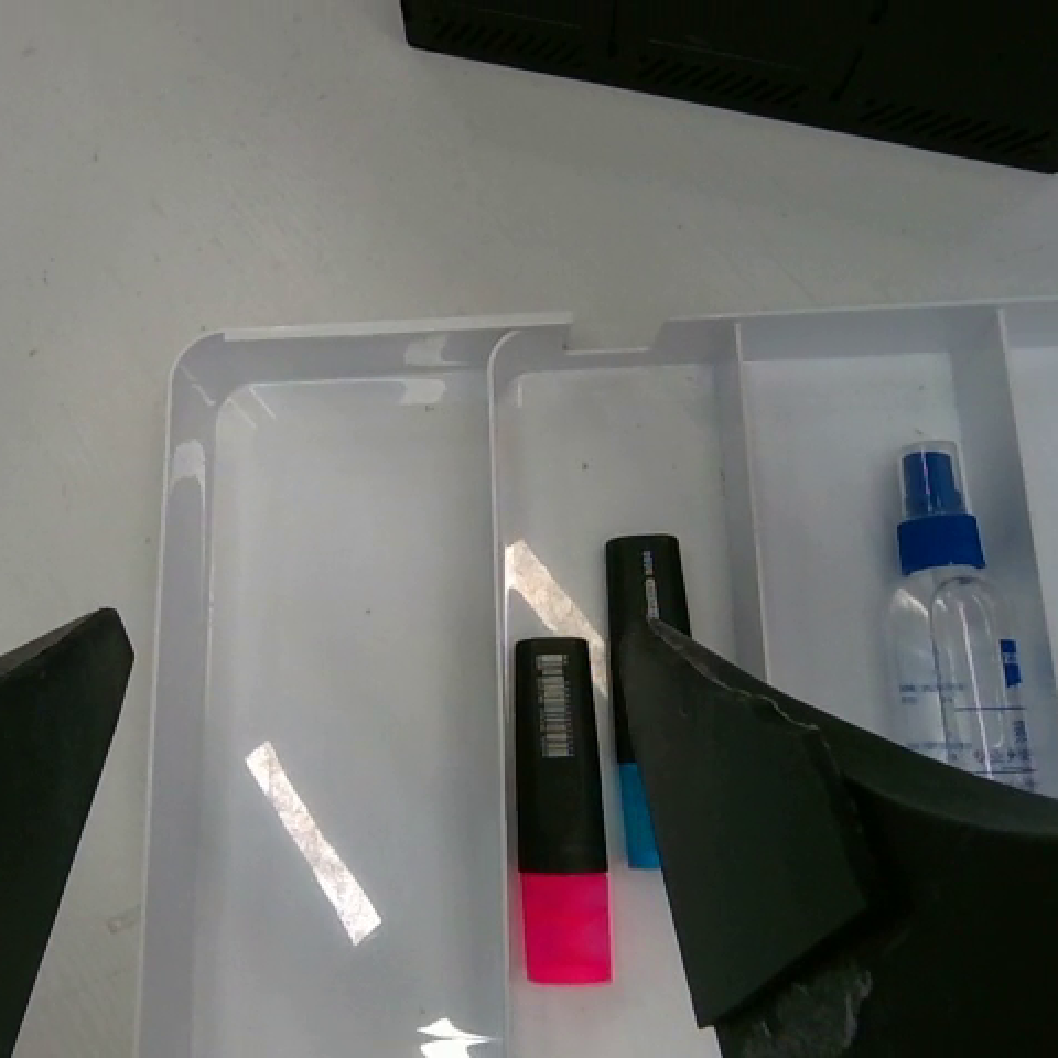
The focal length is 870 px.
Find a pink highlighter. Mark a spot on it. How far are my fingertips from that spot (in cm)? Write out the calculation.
Where the fingertips would meet: at (371, 638), depth ≈ 14.9 cm
Pink highlighter: at (563, 854), depth ≈ 26.1 cm
Ahead = object depth - fingertip depth = 26.1 - 14.9 = 11.2 cm
Right of the fingertips ≈ 5.3 cm
Down from the fingertips ≈ 7.8 cm
Total distance = √(ahead² + right² + down²) = √(11.2² + 5.3² + 7.8²) = 14.6 cm
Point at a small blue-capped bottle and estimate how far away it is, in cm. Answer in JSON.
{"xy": [953, 655], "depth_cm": 25.4}
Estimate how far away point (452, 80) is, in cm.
34.7
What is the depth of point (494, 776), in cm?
28.8
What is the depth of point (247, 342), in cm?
29.1
